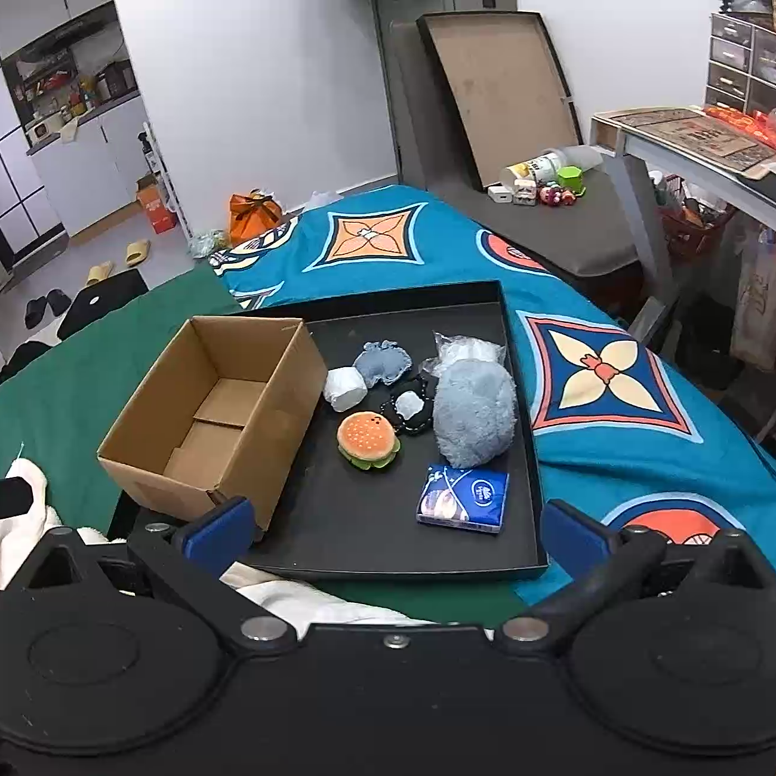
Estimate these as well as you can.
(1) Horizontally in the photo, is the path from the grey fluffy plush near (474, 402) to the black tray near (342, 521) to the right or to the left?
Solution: left
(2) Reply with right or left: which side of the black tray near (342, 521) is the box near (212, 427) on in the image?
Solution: left
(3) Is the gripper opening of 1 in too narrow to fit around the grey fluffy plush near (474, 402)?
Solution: yes
